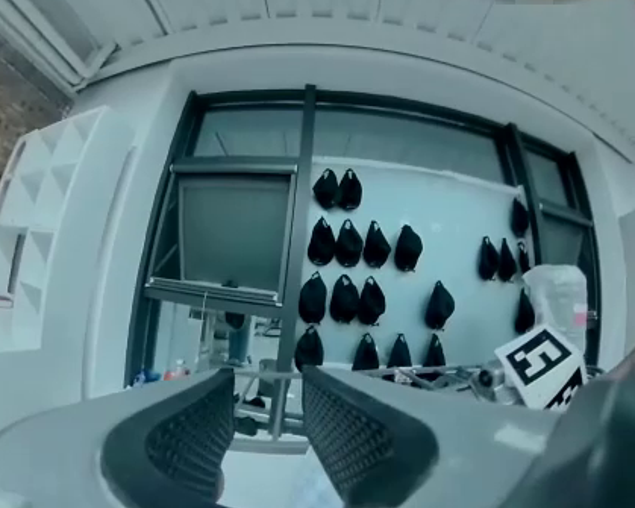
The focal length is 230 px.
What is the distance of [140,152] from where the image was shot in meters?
1.009

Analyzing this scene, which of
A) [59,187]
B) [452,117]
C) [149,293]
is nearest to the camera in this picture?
[59,187]

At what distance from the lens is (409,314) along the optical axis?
1.305 metres

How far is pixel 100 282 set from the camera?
834 millimetres

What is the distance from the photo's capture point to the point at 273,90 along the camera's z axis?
1.500 meters

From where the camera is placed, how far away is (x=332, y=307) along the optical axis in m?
1.255

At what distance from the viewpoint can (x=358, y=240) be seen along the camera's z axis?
1.301 m

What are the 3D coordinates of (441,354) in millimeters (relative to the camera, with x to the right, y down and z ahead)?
(733, 566, 1233)

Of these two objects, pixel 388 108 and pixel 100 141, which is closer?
pixel 100 141

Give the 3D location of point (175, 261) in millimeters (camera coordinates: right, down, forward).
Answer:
(-1001, 55, 1418)

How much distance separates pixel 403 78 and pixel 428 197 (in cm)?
85.5

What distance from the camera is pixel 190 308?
4.568 ft

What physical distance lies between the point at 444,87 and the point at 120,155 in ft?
7.030

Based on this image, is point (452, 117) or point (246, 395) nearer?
point (246, 395)

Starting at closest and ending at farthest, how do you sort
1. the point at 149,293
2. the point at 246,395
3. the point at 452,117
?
1. the point at 149,293
2. the point at 246,395
3. the point at 452,117

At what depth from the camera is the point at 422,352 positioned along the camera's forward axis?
1267mm

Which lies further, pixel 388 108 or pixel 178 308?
pixel 388 108

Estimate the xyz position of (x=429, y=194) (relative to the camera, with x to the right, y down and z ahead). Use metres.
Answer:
(0.744, -0.381, 1.461)

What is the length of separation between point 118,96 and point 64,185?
97.9 cm

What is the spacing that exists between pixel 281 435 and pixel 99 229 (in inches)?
56.51

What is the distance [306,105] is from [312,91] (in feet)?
0.507

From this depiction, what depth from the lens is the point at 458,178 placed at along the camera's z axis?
150.5cm

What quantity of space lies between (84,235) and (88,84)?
1809 mm
